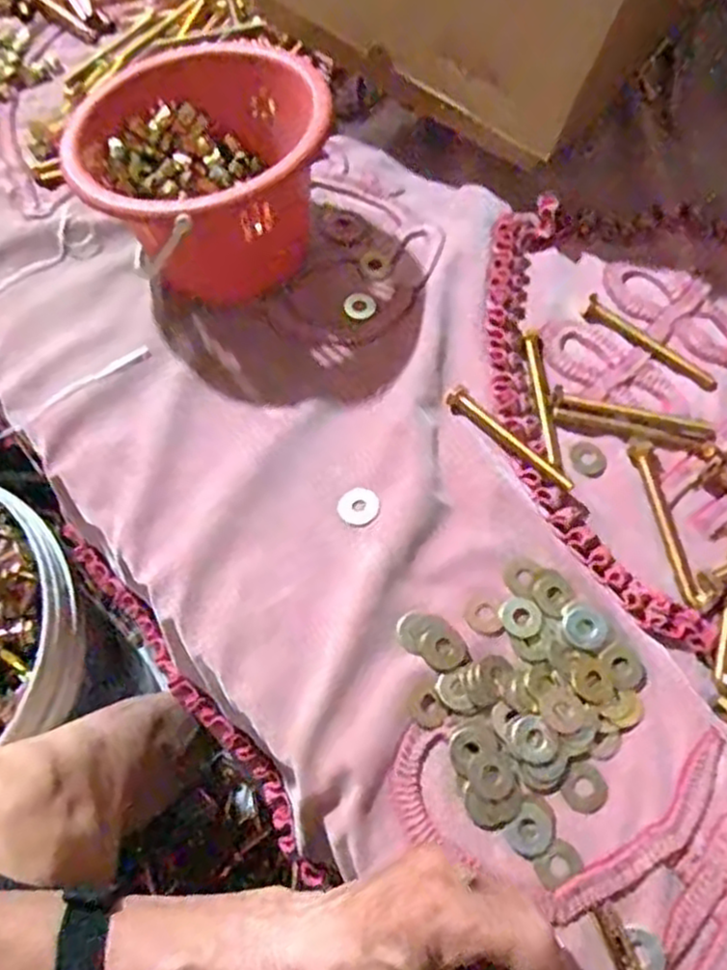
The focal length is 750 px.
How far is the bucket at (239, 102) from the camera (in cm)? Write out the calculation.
Endpoints: (59, 146), (323, 146)
True size ≈ 19.1 cm
Apparent size = 323 - 59 = 264 px
Distance = focal length × true size / apparent size = 750 × 19.1 / 264 = 54.3 cm
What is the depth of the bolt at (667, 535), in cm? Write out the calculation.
Endpoints: (635, 439), (699, 610)
True size ≈ 11.5 cm
Apparent size = √((699 - 635)² + (610 - 439)²) = 183 px
Distance = focal length × true size / apparent size = 750 × 11.5 / 183 = 47.1 cm
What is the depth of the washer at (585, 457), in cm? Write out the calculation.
Endpoints: (588, 441), (588, 478)
True size ≈ 2.4 cm
Apparent size = 478 - 441 = 37 px
Distance = focal length × true size / apparent size = 750 × 2.4 / 37 = 48.6 cm
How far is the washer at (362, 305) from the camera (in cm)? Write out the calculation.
Endpoints: (342, 307), (377, 307)
True size ≈ 2.6 cm
Apparent size = 377 - 342 = 35 px
Distance = focal length × true size / apparent size = 750 × 2.6 / 35 = 55.7 cm
